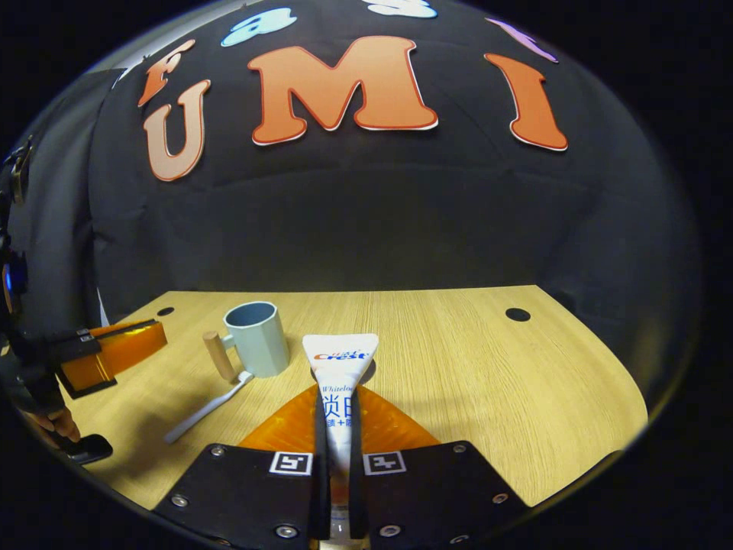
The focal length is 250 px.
Comparing the desk at (492, 382) with point (394, 430), the nearer to the camera is point (394, 430).
Comparing point (237, 273) with point (204, 144), the nearer to the camera is point (204, 144).
Relative to the camera, point (448, 344) sits at a depth of 34.6 cm.
distance from point (204, 144) to the desk at (492, 382) is roughly 72.5 cm
The distance from the camera to point (310, 143) is 38.2 cm.
Point (494, 150) lies at roughly 35.3 cm from the camera.
The distance of point (237, 273) from point (448, 344) is about 49.7 cm.
Point (310, 143) and point (314, 321) sit about 37.6 cm from each other.
